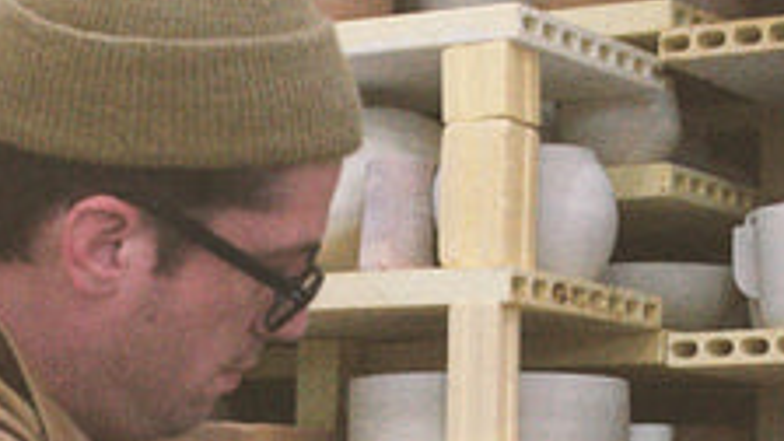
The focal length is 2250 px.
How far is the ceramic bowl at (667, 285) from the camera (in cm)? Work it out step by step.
Edge pixels: (609, 281), (733, 281)
True size ≈ 12.4 cm
Apparent size = 733 - 609 = 124 px
Depth = focal length × true size / apparent size = 2250 × 12.4 / 124 = 225.0 cm
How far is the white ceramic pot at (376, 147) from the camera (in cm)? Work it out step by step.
Edge pixels: (412, 110), (352, 269)
True size ≈ 15.9 cm
Apparent size = √((412 - 352)² + (269 - 110)²) = 170 px
Depth = focal length × true size / apparent size = 2250 × 15.9 / 170 = 210.4 cm
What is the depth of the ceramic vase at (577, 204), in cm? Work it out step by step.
Edge pixels: (577, 146), (577, 281)
True size ≈ 12.8 cm
Apparent size = 281 - 146 = 135 px
Depth = focal length × true size / apparent size = 2250 × 12.8 / 135 = 213.3 cm
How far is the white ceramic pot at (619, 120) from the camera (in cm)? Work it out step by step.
Edge pixels: (560, 141), (679, 106)
True size ≈ 12.2 cm
Apparent size = √((679 - 560)² + (141 - 106)²) = 124 px
Depth = focal length × true size / apparent size = 2250 × 12.2 / 124 = 221.4 cm
